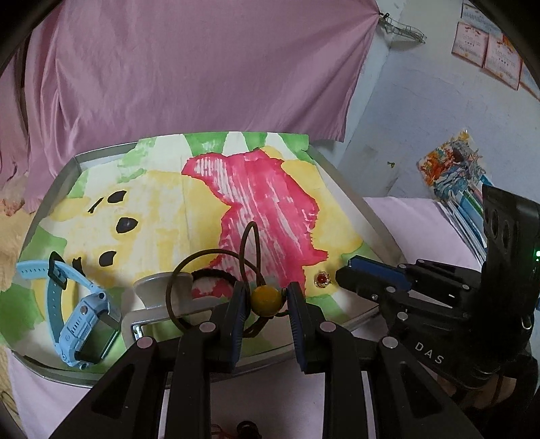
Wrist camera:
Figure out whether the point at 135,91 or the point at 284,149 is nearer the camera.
The point at 284,149.
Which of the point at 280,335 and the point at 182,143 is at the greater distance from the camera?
The point at 182,143.
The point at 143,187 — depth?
19.6 cm.
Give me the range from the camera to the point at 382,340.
6.4 cm.
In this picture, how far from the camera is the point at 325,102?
85.6 cm.
